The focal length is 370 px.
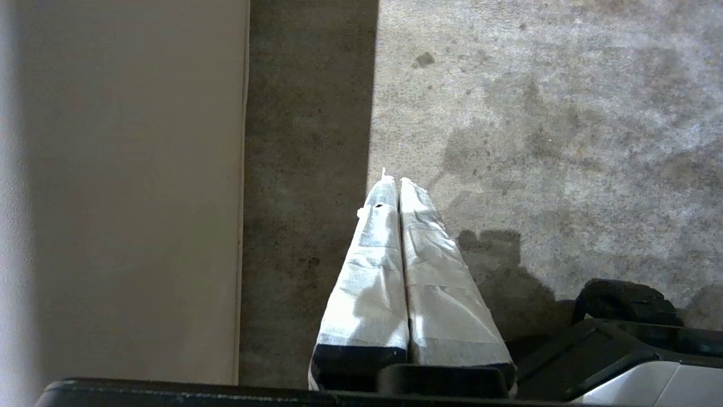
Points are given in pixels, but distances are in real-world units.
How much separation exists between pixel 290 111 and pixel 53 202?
41.3 centimetres

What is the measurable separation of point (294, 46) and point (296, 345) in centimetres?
44.8

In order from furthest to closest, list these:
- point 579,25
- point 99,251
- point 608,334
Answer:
point 579,25, point 608,334, point 99,251

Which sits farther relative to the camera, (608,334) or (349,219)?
(349,219)

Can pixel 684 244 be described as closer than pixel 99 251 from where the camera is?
No

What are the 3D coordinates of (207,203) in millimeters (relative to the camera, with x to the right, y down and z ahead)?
(-123, -5, 288)

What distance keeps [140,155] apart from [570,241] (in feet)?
1.81

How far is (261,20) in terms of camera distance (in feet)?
1.68

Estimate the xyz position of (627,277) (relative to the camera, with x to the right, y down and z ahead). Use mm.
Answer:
(394, 100, 540)

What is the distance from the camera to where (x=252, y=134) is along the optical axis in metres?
0.53

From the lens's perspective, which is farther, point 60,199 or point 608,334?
point 608,334

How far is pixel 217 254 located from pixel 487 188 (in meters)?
0.38

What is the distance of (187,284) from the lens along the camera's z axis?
259mm

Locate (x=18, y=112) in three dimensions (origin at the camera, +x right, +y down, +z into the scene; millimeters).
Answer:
(-117, -33, 122)

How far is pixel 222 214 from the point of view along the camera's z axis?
32.6 centimetres

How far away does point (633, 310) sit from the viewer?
1.420 feet

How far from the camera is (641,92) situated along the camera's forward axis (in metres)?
0.51

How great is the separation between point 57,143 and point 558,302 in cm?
60.6

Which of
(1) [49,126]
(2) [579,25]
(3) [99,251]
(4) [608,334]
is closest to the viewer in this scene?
(1) [49,126]

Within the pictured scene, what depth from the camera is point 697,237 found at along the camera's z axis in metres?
0.53

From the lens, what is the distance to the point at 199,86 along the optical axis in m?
0.26

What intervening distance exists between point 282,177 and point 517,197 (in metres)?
0.35

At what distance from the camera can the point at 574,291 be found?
1.793 ft
